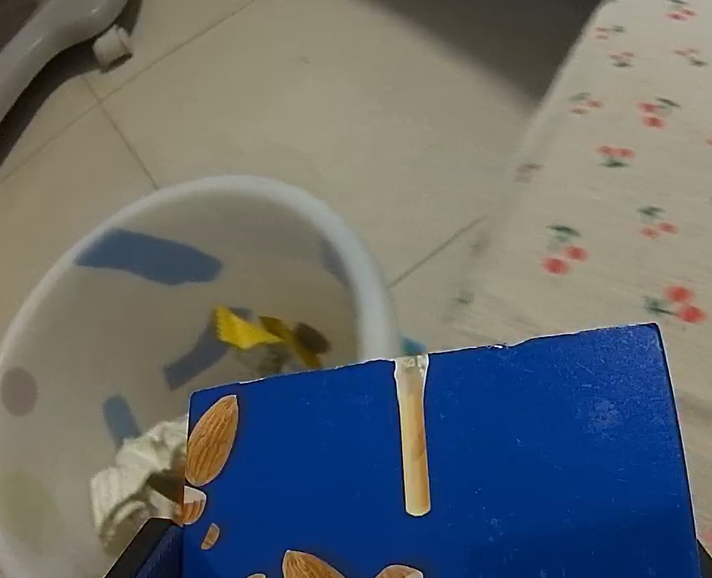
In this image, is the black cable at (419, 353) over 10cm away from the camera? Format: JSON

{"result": null}

Where in the image do you see the blue almond carton, and how far from the camera (in cm)? Format: JSON

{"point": [499, 470], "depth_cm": 8.2}

how far away is the spot at pixel (95, 99) from the bin at (214, 190)
Answer in cm. Format: JSON

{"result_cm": 83.0}

Say the depth of the spot at pixel (306, 109). Answer in cm. Format: JSON

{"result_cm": 73.1}

Please tell me whether the spot at pixel (404, 173) or the spot at pixel (129, 429) is farther from the camera. Format: JSON

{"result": "spot at pixel (404, 173)"}

